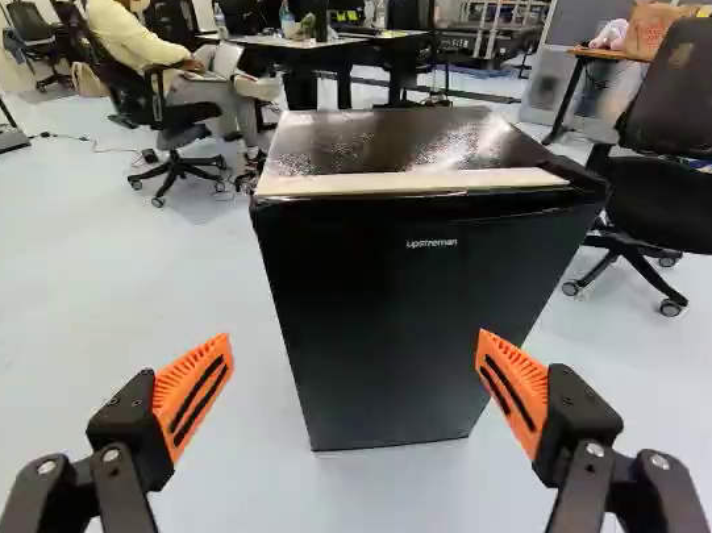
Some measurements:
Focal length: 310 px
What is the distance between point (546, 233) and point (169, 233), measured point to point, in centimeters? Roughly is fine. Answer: 188 centimeters.
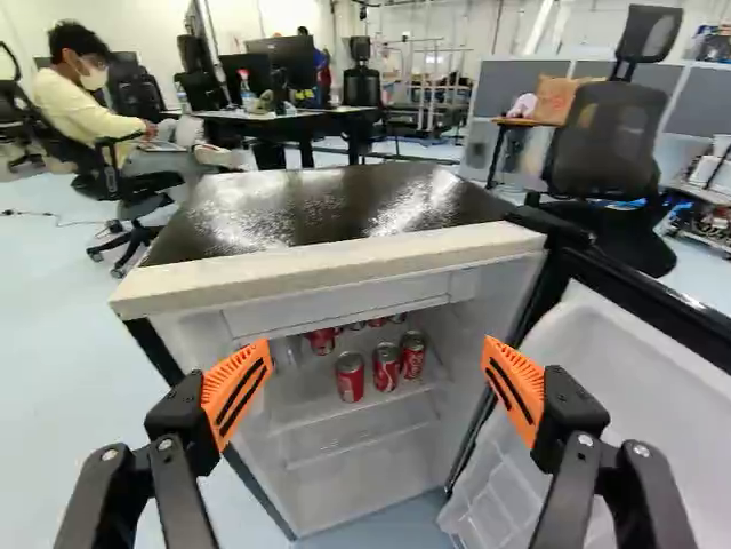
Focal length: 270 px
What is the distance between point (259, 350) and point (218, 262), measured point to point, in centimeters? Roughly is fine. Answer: 14 centimeters.
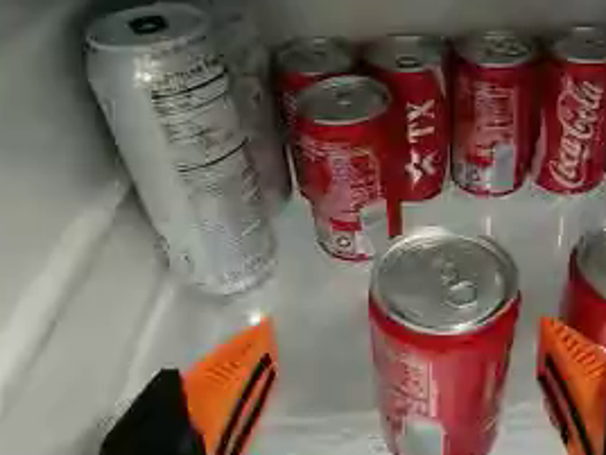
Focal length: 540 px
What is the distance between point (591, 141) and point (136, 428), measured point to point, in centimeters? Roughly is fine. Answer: 33 centimeters.
